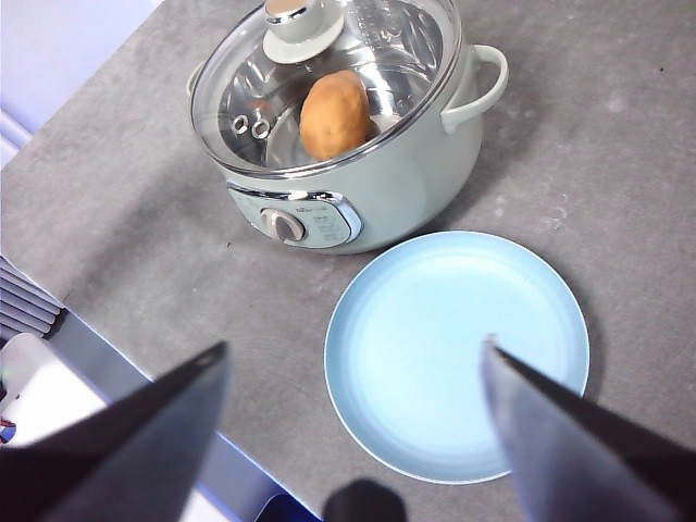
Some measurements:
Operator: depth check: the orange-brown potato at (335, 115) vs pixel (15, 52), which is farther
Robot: Pixel (15, 52).
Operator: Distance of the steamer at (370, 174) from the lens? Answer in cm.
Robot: Around 36.7 cm.
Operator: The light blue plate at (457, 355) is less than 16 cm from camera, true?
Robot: No.
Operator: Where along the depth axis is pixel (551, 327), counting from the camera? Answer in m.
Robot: Around 0.376 m.
